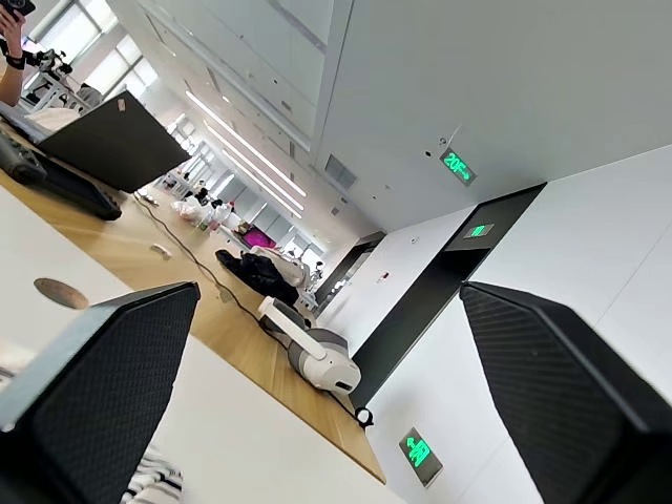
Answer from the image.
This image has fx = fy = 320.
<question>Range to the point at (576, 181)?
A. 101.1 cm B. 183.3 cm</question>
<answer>B</answer>
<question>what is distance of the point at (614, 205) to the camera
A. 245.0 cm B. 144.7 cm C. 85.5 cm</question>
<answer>B</answer>
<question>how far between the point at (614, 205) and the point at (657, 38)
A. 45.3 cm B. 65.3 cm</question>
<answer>B</answer>
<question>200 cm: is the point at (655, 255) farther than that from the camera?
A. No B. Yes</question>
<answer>A</answer>
